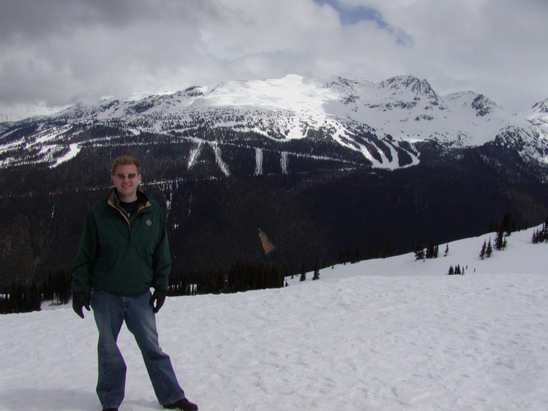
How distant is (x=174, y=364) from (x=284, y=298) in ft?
22.7

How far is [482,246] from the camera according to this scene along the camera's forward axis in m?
76.4

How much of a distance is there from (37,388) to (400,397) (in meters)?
6.41

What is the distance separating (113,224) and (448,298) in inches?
465

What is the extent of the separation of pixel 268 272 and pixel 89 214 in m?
74.4

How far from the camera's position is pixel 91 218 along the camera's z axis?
19.0 feet

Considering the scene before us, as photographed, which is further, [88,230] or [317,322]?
[317,322]

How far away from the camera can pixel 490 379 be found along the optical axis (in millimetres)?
7613

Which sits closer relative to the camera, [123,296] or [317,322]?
[123,296]

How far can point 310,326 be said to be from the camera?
1135cm

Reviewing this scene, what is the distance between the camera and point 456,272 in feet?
189

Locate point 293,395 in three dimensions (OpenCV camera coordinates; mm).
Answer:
(328, 3259, 7012)

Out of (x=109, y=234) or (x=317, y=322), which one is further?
(x=317, y=322)

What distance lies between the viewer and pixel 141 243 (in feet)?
19.4

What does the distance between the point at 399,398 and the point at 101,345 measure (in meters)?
4.87

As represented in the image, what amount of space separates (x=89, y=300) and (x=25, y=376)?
3.67 m

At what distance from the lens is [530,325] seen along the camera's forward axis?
35.2ft

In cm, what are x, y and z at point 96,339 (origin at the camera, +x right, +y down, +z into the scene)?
(-485, 366, 1117)

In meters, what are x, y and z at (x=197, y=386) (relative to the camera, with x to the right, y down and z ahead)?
(-1.40, 3.29, 7.43)

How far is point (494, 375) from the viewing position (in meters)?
7.77

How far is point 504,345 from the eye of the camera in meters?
9.30
